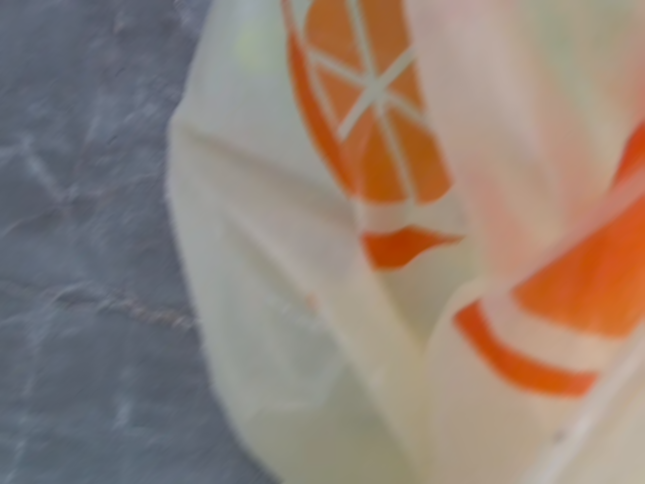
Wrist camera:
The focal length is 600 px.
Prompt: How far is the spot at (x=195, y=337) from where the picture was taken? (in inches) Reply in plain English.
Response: The range from the camera to the spot at (x=195, y=337) is 5.7 inches.

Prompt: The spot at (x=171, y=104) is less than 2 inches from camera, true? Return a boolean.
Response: False

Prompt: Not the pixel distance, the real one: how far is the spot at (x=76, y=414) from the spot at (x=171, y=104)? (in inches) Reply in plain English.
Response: distance from the spot at (x=76, y=414) to the spot at (x=171, y=104) is roughly 2.6 inches

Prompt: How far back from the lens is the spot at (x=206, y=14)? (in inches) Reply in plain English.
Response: The camera is separated from the spot at (x=206, y=14) by 6.0 inches.

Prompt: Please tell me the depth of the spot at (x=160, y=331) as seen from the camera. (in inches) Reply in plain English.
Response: The range from the camera to the spot at (x=160, y=331) is 5.7 inches.

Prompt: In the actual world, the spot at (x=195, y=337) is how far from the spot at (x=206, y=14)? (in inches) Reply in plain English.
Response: The distance separating the spot at (x=195, y=337) and the spot at (x=206, y=14) is roughly 2.7 inches.

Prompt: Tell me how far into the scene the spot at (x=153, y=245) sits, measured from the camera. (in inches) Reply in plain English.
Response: From where the picture was taken, the spot at (x=153, y=245) is about 5.8 inches away.

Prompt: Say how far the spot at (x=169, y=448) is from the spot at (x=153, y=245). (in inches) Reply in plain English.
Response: The distance from the spot at (x=169, y=448) to the spot at (x=153, y=245) is 1.6 inches.

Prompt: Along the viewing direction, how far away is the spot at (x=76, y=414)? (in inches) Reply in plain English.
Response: In this image, the depth of the spot at (x=76, y=414) is roughly 5.7 inches.

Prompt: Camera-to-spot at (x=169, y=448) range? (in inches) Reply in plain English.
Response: The range from the camera to the spot at (x=169, y=448) is 5.6 inches.

